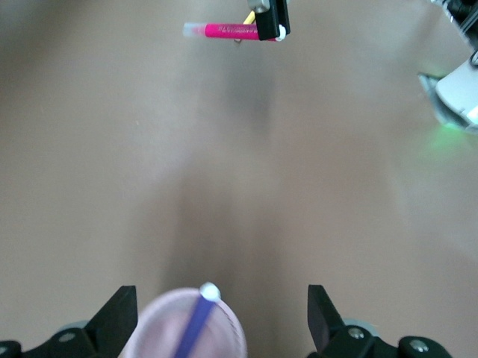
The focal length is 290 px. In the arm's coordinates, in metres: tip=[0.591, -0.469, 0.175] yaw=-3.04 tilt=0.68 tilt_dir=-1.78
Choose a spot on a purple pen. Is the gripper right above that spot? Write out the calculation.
Purple pen: at (197, 327)
Where the gripper would land: (201, 315)
Gap right in the picture ≈ -0.002 m
Gap up in the picture ≈ -0.009 m
Picture right, in the arm's axes = (cos(yaw), sin(yaw)) = (cos(-3.04), sin(-3.04)) = (-0.995, -0.101)
Picture up, in the arm's axes = (-sin(yaw), cos(yaw)) = (0.101, -0.995)
Move = gap right × picture right + gap up × picture up = -0.002 × (-0.995, -0.101) + (-0.009) × (0.101, -0.995) = (0.001, 0.009) m
Goal = tip + move = (0.591, -0.469) + (0.001, 0.009) = (0.592, -0.460) m
Length of the move = √(0.001² + 0.009²) = 0.009 m
Lined up (within 0.02 m)? 0.009 < 0.02, so yes
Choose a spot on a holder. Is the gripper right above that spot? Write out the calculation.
Holder: at (225, 335)
Where the gripper would land: (201, 315)
Gap right in the picture ≈ 0.023 m
Gap up in the picture ≈ -0.015 m
Picture right, in the arm's axes = (cos(yaw), sin(yaw)) = (cos(-3.04), sin(-3.04)) = (-0.995, -0.101)
Picture up, in the arm's axes = (-sin(yaw), cos(yaw)) = (0.101, -0.995)
Move = gap right × picture right + gap up × picture up = 0.023 × (-0.995, -0.101) + (-0.015) × (0.101, -0.995) = (-0.024, 0.013) m
Goal = tip + move = (0.591, -0.469) + (-0.024, 0.013) = (0.567, -0.456) m
Length of the move = √((-0.024)² + 0.013²) = 0.027 m
Lined up (within 0.02 m)? 0.027 ≥ 0.02, so no
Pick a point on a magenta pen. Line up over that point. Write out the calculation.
Magenta pen: at (228, 31)
Where the gripper would land: (201, 315)
Gap right in the picture ≈ 0.011 m
Gap up in the picture ≈ 0.353 m
Picture right, in the arm's axes = (cos(yaw), sin(yaw)) = (cos(-3.04), sin(-3.04)) = (-0.995, -0.101)
Picture up, in the arm's axes = (-sin(yaw), cos(yaw)) = (0.101, -0.995)
Move = gap right × picture right + gap up × picture up = 0.011 × (-0.995, -0.101) + 0.353 × (0.101, -0.995) = (0.025, -0.352) m
Goal = tip + move = (0.591, -0.469) + (0.025, -0.352) = (0.616, -0.821) m
Length of the move = √(0.025² + (-0.352)²) = 0.353 m
Lined up already (within 0.02 m)? 0.353 ≥ 0.02, so no
